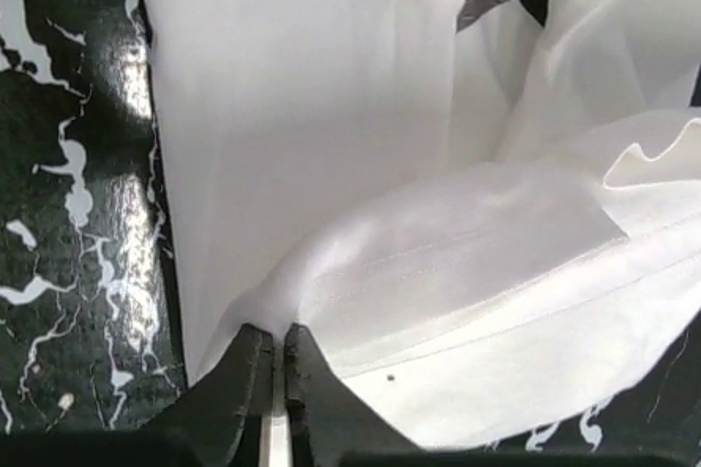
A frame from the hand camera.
whats the distance gripper tips -> the white cloth at (494, 212) -> Around 7.6 cm to the white cloth at (494, 212).
